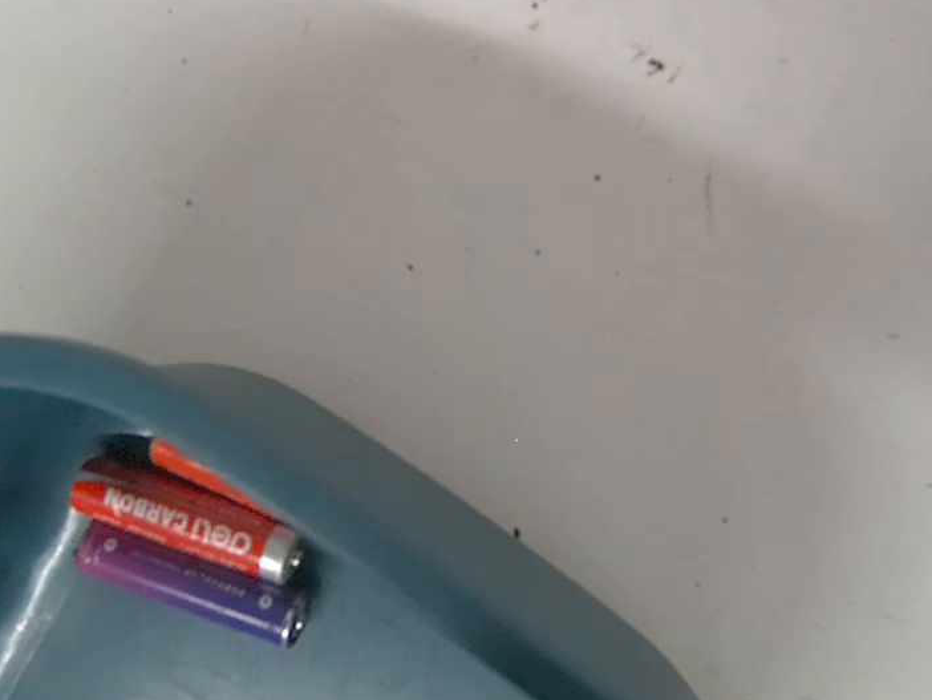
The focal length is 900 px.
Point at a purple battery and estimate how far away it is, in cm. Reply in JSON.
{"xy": [124, 559], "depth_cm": 16.4}
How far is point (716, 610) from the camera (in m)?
0.16
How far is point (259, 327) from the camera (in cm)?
16.6
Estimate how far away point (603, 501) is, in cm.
16.2
